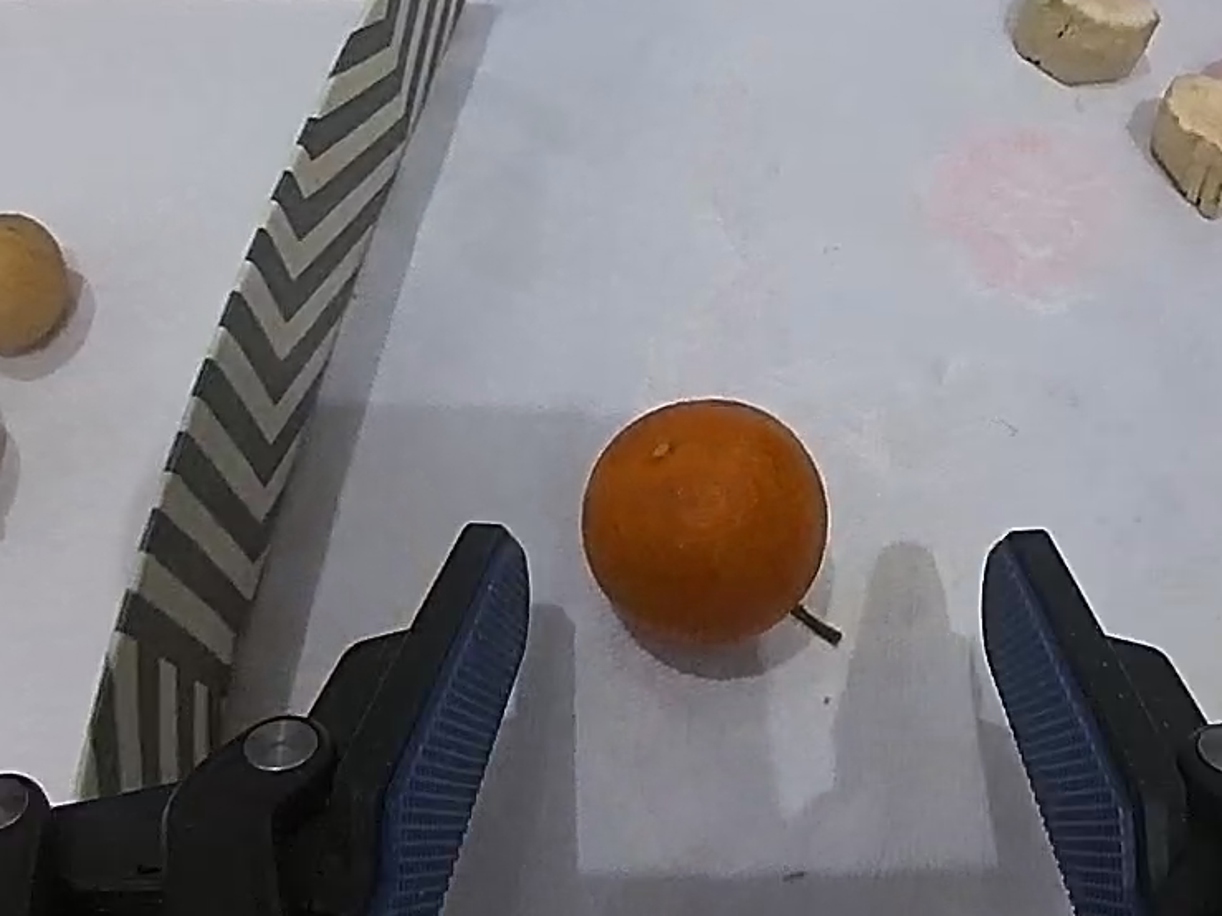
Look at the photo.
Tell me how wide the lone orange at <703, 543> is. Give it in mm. roughly 31 millimeters
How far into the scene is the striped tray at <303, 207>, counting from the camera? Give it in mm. I'd estimate 133 millimeters.
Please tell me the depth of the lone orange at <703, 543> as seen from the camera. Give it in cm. Looks like 11.9 centimeters.
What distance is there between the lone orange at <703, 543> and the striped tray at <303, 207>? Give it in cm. They're about 7.2 centimeters apart.
